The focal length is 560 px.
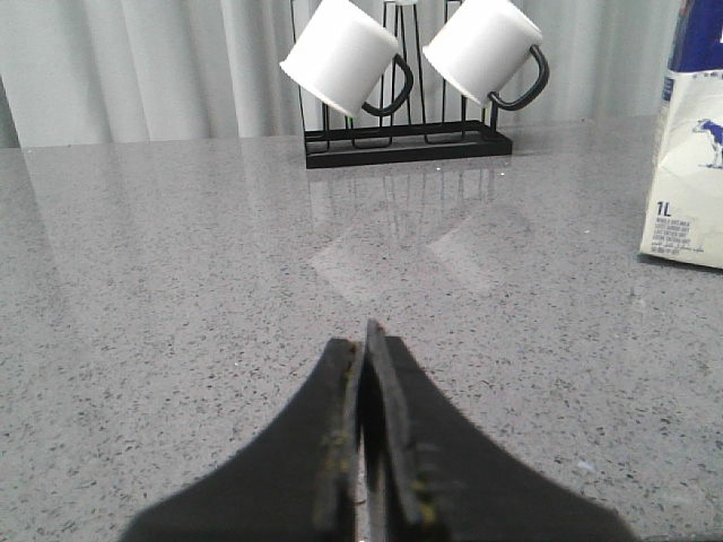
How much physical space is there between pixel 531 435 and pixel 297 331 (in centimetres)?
13.0

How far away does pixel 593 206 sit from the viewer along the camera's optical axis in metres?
0.453

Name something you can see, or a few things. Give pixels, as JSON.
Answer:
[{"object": "black rack", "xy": [407, 140]}]

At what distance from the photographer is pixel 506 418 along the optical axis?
0.750 ft

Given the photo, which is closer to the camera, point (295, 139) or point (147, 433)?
point (147, 433)

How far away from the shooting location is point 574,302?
31.2 centimetres

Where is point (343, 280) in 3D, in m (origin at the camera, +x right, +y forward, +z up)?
(-0.011, 0.347, -0.020)

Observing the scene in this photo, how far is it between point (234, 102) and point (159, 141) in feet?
0.371

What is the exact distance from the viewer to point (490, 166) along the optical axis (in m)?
0.570

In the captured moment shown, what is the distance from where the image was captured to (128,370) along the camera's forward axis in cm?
27.0

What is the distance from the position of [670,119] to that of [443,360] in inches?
7.52

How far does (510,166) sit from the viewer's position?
56.7 cm

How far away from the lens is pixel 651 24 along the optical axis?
742mm

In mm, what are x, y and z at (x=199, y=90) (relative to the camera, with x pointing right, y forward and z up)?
(-215, 739, 208)

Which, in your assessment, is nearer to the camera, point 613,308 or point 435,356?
point 435,356

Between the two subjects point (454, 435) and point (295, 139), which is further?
point (295, 139)

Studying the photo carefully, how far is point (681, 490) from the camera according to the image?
0.193 m

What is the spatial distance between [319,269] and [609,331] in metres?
0.175
